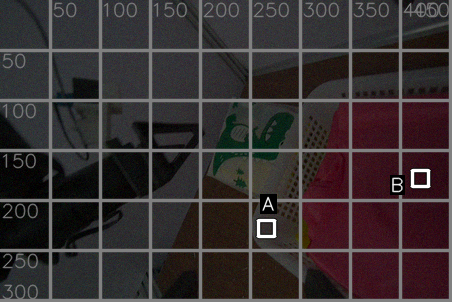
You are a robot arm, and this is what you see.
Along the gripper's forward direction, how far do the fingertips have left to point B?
11.6 centimeters
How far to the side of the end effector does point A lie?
3.5 centimeters right
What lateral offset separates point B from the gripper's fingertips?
18.1 centimeters right
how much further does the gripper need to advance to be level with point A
17.3 centimeters
